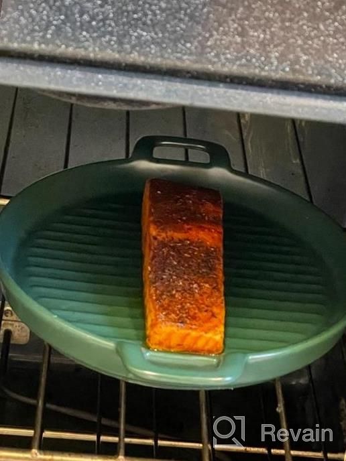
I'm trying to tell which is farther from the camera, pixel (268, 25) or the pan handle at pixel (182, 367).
pan handle at pixel (182, 367)
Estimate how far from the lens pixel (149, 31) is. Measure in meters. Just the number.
0.677
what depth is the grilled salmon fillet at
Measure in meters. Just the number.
0.875
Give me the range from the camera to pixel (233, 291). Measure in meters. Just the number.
0.938
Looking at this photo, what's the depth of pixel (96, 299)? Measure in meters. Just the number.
0.900
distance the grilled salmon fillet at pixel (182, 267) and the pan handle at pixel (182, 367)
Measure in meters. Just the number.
0.093
